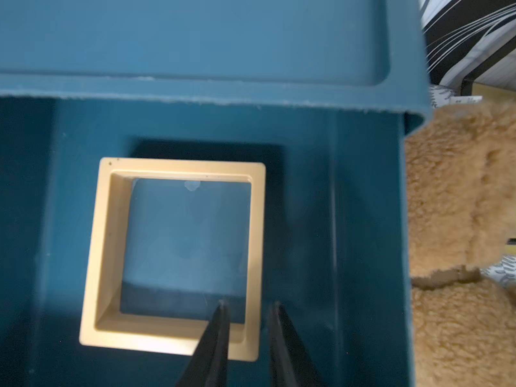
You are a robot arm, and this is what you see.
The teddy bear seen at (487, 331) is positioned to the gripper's right.
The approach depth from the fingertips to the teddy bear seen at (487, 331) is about 3.4 cm.
